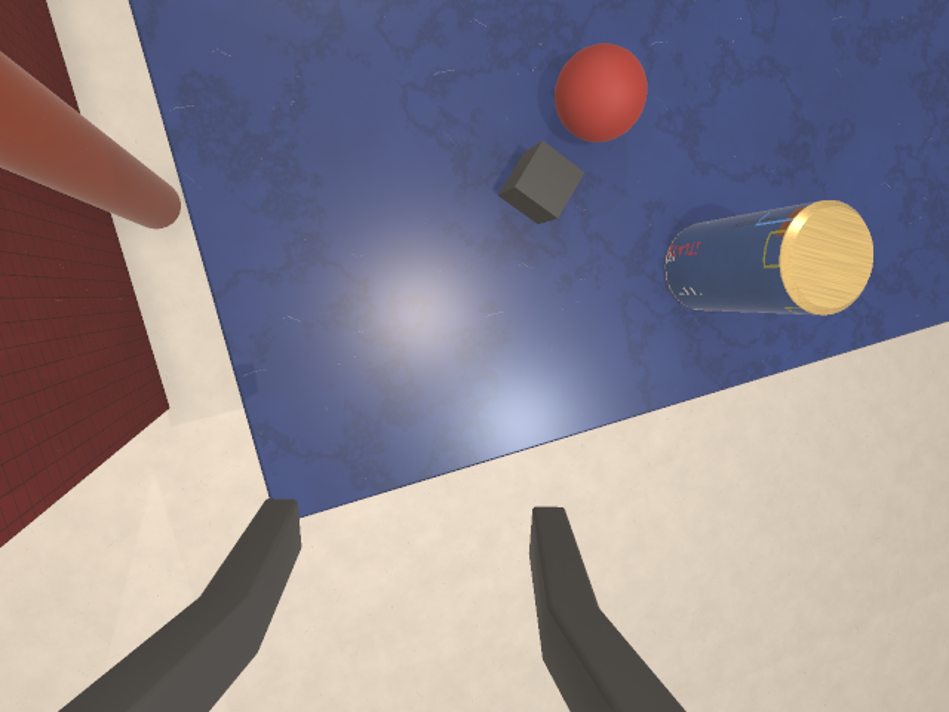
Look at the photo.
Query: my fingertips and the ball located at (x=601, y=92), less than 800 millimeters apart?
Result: Yes.
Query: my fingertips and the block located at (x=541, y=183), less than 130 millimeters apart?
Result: No.
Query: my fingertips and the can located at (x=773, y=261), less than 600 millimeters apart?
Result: Yes.
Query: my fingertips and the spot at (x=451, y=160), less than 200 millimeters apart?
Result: No.
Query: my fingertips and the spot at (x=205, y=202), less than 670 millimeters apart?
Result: Yes.
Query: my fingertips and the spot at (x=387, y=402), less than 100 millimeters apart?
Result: No.
